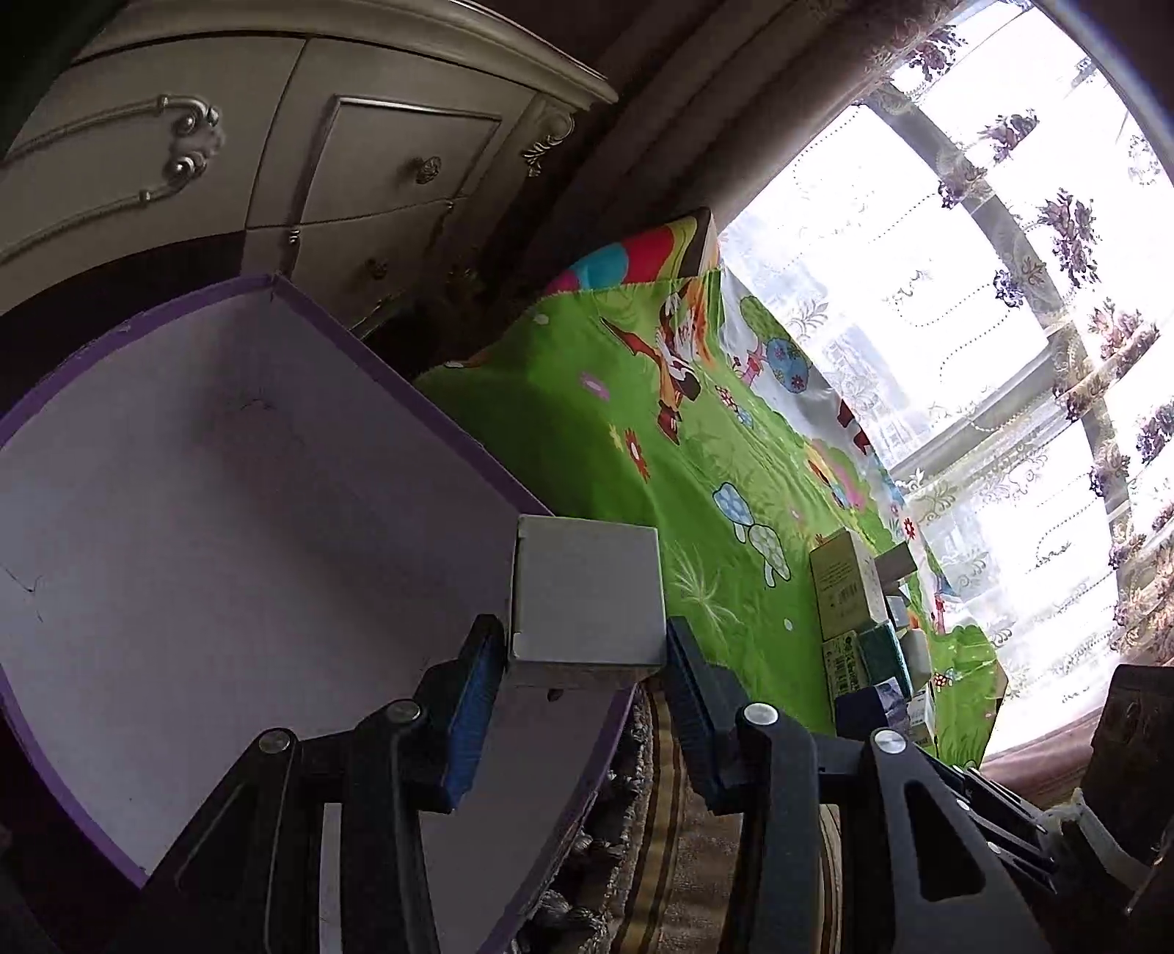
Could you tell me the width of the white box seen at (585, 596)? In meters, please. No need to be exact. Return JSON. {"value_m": 0.04}
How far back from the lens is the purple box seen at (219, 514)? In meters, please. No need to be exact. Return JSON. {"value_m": 0.22}
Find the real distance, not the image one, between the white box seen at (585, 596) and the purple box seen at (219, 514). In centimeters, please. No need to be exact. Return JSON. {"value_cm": 25}
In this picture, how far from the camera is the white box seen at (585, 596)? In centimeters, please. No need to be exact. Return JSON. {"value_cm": 11}
